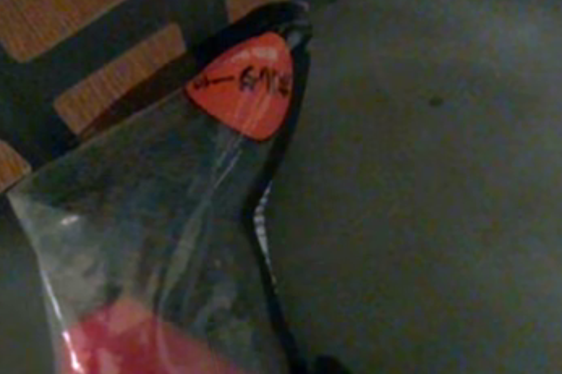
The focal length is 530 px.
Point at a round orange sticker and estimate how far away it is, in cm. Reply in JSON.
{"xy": [242, 88], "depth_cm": 8.5}
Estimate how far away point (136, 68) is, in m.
0.093
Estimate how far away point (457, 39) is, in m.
0.111
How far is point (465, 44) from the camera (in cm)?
11.1
